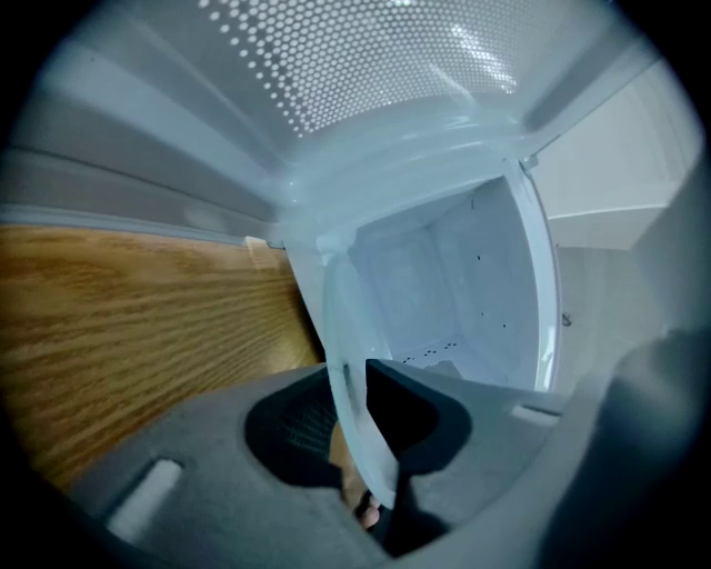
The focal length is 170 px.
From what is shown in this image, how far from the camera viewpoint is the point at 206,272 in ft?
0.244

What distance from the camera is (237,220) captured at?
0.230 feet

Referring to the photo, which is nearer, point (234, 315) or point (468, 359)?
point (234, 315)

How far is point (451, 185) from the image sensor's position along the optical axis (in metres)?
0.114

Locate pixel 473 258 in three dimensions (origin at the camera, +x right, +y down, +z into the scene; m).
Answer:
(0.184, -0.037, 0.228)

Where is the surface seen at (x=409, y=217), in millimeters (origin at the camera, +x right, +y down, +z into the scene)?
(90, -109, 263)

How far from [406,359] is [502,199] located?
365 mm

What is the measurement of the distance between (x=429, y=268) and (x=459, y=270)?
2.96 inches

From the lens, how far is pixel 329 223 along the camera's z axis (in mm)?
119

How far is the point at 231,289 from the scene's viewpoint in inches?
3.53

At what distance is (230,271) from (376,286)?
1.048 feet

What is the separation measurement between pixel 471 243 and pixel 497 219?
8.5 cm

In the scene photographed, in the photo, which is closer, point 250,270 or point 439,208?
point 250,270

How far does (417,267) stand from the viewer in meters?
0.364

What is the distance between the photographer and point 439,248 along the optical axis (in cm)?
33.3

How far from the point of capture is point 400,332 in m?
0.390
